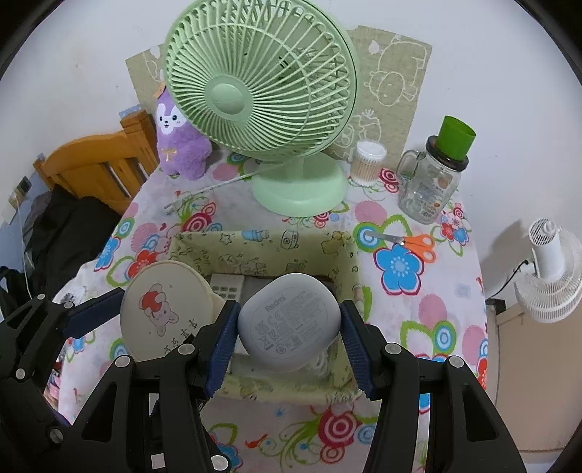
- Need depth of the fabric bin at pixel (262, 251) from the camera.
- around 23.8 cm
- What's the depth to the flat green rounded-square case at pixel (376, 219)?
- not in frame
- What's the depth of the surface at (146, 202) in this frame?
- around 39.6 cm
